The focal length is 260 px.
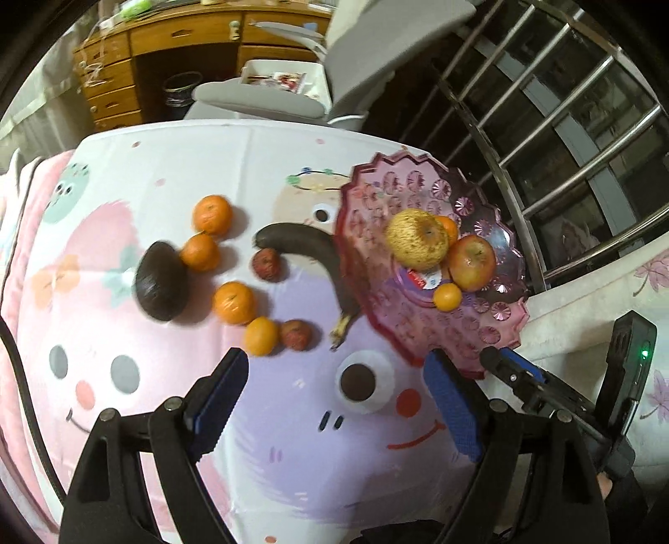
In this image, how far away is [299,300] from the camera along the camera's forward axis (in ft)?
0.853

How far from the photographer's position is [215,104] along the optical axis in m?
0.310

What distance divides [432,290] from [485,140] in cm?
37.0

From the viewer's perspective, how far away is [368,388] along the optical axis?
250 mm

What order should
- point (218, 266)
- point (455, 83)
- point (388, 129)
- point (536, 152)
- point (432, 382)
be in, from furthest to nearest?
point (388, 129), point (455, 83), point (536, 152), point (218, 266), point (432, 382)

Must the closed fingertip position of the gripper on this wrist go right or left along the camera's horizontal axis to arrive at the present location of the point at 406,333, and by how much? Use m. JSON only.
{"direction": "right", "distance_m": 0.066}

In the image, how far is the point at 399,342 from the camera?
199 millimetres

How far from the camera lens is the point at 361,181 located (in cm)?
25.3

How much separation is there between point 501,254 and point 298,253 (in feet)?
0.906

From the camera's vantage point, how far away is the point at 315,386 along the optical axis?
23.7 centimetres

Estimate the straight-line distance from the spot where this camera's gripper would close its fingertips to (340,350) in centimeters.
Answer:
12.9

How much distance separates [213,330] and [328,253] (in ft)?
0.453

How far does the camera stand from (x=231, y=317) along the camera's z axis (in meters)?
0.211

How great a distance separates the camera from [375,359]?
262mm

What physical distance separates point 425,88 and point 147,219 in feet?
2.550

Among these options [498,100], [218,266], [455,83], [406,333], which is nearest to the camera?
[406,333]

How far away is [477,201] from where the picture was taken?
31.5 cm

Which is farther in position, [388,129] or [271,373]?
[388,129]

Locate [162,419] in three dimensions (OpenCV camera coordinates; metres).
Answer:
(-0.055, 0.043, 0.060)

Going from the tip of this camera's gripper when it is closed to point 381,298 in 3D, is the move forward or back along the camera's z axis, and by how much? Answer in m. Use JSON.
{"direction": "forward", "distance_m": 0.109}

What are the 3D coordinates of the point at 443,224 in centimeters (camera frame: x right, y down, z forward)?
(13.5, -7.3, 28.9)

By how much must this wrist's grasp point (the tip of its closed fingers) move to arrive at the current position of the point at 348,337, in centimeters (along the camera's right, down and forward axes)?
(1.5, 2.0, 13.2)

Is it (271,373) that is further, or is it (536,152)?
(536,152)

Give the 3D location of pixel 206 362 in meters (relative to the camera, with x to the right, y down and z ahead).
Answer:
(-0.120, 0.074, 0.215)

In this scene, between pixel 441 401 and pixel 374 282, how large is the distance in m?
0.168

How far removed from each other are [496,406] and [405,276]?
0.238 metres

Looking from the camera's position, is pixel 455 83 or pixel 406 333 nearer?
pixel 406 333
